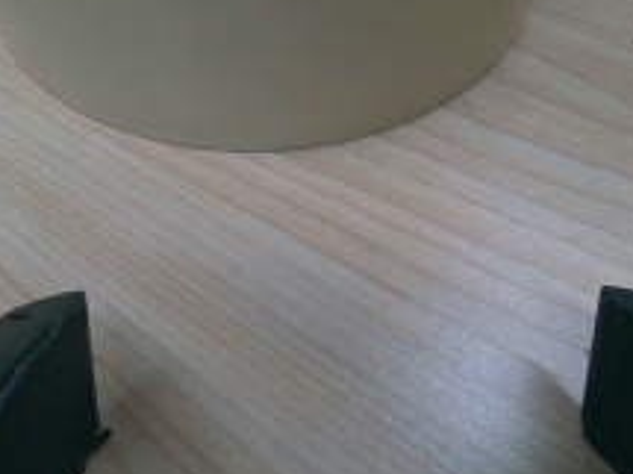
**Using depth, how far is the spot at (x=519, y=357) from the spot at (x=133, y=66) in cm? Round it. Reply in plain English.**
About 8cm, straight-line.

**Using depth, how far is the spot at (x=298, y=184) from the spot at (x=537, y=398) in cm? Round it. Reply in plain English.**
About 6cm, straight-line.

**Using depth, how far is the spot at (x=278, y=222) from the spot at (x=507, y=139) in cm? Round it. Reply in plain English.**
About 5cm, straight-line.

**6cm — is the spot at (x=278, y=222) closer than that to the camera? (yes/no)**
no

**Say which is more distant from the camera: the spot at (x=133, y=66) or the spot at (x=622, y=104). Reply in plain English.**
The spot at (x=622, y=104), it's more distant.

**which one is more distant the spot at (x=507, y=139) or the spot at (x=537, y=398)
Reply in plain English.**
The spot at (x=507, y=139) is the more distant one.

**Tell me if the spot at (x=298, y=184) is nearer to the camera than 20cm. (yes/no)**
yes

